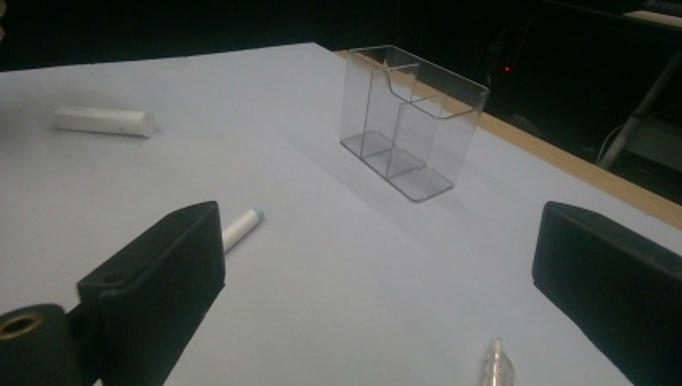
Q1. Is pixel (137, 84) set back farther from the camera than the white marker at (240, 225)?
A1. yes

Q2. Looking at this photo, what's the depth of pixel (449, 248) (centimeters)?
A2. Roughly 28.3 cm.

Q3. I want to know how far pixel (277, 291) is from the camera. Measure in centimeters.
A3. 23.3 cm.

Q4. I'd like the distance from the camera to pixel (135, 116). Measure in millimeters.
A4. Depth: 349 mm.

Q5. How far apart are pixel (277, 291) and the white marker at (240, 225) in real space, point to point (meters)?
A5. approx 0.061 m

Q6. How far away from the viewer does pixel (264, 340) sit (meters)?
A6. Depth: 0.206 m.

